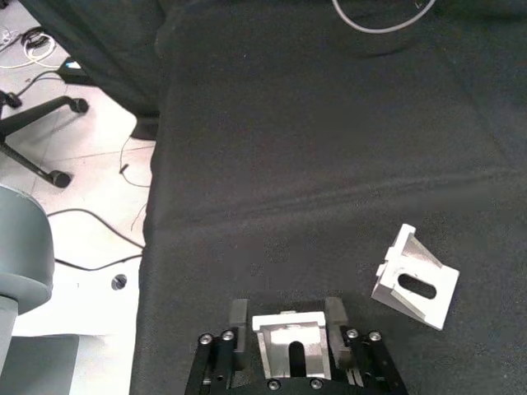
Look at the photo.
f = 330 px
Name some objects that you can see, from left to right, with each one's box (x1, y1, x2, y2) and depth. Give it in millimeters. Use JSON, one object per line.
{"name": "white cable", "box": [0, 34, 58, 69], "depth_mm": 1634}
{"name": "black office chair base", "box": [0, 96, 89, 188], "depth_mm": 1191}
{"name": "black power adapter", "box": [57, 57, 96, 86], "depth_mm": 1447}

